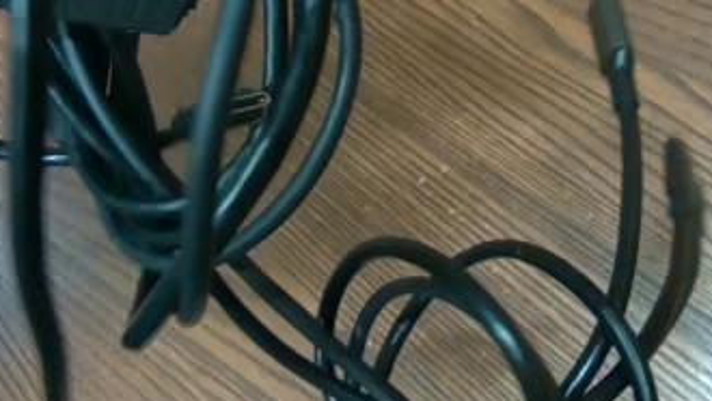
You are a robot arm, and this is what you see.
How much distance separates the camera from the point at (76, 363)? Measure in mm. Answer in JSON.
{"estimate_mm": 351}
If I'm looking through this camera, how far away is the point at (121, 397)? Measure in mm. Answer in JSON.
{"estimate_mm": 332}
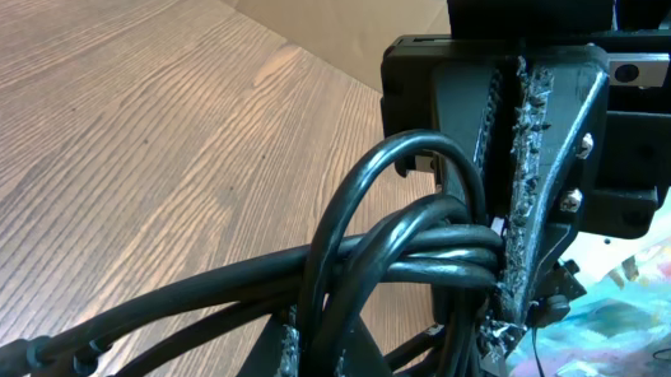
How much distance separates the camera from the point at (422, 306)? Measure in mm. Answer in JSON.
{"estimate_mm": 534}
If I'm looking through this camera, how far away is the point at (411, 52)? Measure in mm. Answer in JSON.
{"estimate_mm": 147}
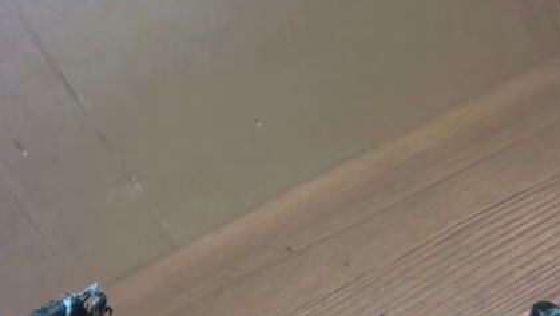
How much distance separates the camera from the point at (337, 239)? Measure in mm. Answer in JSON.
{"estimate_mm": 472}
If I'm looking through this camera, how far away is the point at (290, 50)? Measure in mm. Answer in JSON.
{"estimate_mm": 589}
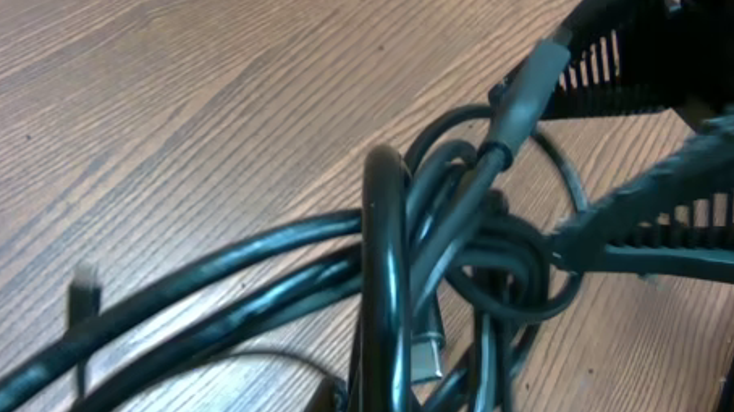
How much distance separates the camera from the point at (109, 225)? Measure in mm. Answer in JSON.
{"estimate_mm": 357}
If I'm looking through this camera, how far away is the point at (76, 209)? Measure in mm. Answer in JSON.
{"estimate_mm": 356}
